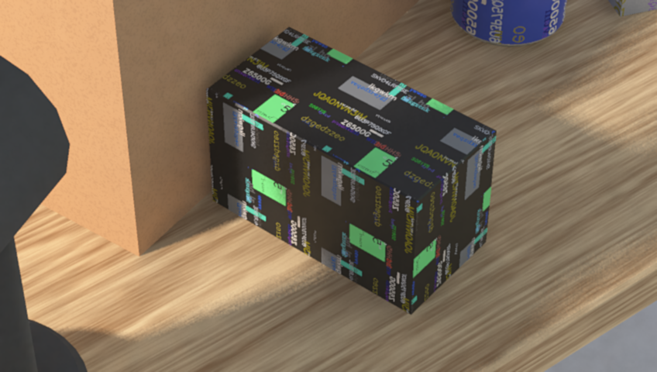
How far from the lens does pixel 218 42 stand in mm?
828

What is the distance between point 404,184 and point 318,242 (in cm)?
7.7

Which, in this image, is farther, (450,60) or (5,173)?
(450,60)

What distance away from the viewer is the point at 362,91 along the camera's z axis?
2.700ft

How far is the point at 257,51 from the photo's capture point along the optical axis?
0.845 meters

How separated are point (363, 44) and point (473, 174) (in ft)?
0.595

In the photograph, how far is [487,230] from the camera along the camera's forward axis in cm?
86.2

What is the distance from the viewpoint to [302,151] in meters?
0.802

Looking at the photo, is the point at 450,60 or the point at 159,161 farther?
the point at 450,60

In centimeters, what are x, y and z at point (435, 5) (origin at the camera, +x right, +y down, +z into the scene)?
(6.3, -10.5, 99.7)

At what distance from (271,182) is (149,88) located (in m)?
0.081

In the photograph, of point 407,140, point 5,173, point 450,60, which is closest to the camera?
point 5,173

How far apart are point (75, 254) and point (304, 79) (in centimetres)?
14.4

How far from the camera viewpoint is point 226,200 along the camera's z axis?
867 mm

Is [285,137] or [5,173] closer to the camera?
[5,173]

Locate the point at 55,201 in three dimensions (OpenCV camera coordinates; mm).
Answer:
(-138, 8, 864)

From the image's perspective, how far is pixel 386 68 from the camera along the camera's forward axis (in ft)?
3.134

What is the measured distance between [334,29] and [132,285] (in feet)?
0.623

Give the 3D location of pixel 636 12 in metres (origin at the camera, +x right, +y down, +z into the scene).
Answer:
(0.179, -0.101, 0.991)

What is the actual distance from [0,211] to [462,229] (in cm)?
26.7

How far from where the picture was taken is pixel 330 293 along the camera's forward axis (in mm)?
830

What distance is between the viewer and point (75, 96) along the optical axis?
0.799 m

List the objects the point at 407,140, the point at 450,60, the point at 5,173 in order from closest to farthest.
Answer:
the point at 5,173 < the point at 407,140 < the point at 450,60
